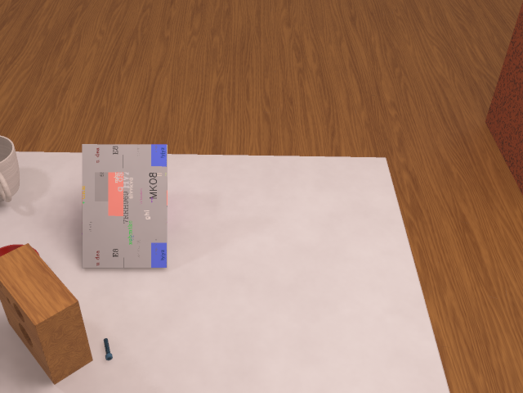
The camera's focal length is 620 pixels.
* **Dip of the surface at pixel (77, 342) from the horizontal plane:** 90°
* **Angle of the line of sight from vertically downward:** 49°
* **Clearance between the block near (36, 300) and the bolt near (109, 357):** 0.6 inches
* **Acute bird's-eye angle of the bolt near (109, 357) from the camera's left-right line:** 71°
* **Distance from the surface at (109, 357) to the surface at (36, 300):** 5.4 inches
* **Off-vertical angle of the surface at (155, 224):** 39°
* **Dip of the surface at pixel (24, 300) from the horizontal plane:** 0°
